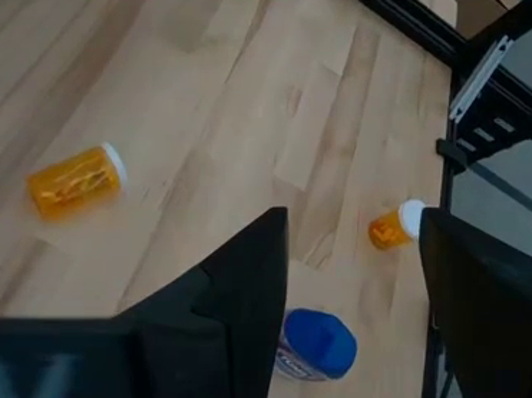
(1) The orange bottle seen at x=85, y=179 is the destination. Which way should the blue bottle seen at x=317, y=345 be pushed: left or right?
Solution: Left
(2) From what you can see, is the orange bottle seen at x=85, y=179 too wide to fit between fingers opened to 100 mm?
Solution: No
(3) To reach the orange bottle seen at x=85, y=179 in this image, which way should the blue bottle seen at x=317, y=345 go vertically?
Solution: Up
